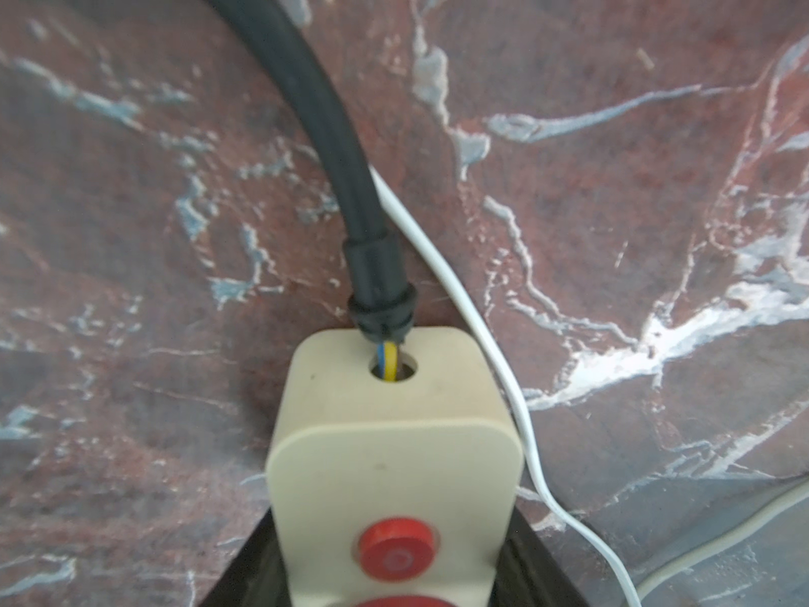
Prompt: Give me the side offset to the red button at <395, 547>, measured from the fingertips. Reply in plain English.
Response: My estimate is 1 mm right.

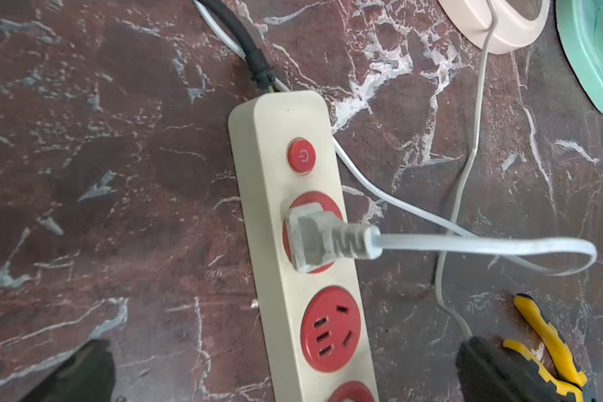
Prompt: Give me the side offset to the power strip at <280, 128>, measured from the fingertips. Reply in plain English.
Response: My estimate is 2 mm left.

